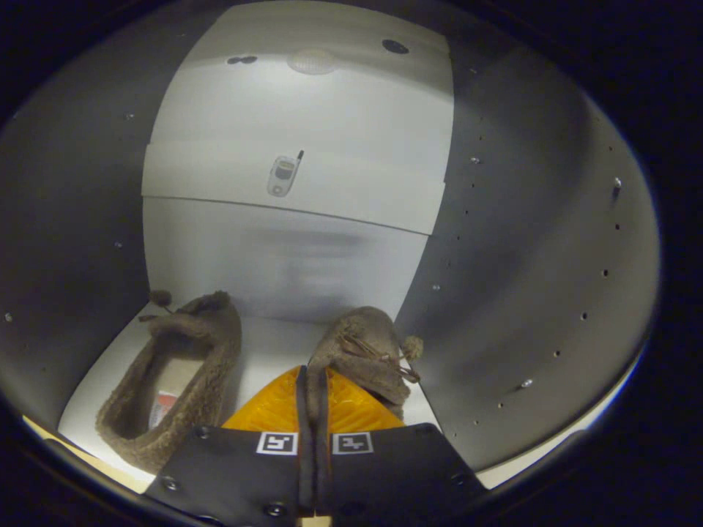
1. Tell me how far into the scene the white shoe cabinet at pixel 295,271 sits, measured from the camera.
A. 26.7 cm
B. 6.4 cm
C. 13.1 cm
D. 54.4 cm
A
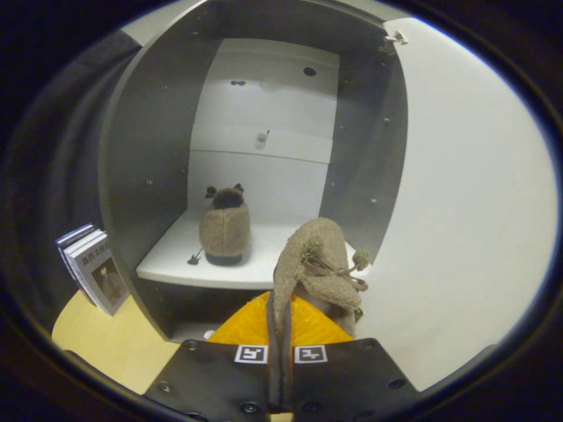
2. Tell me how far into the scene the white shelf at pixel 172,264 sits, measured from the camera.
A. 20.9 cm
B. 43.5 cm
A
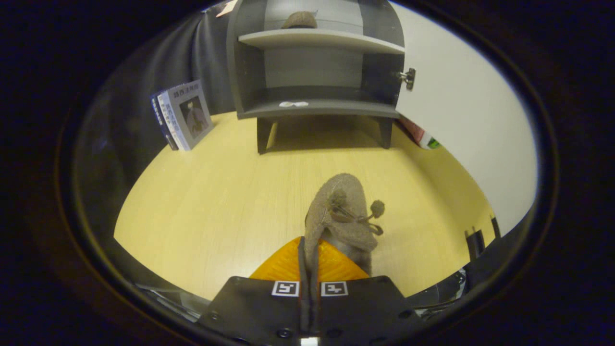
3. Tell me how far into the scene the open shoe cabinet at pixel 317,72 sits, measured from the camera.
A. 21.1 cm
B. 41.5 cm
B
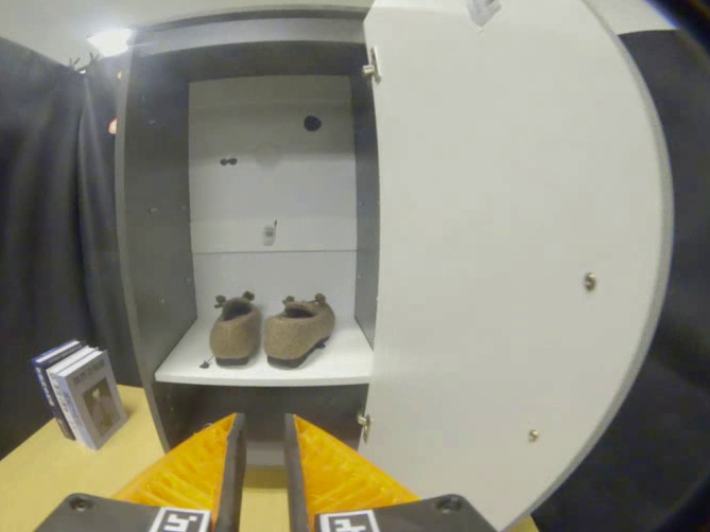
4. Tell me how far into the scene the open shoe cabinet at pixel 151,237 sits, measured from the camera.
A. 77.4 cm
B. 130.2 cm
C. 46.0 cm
C
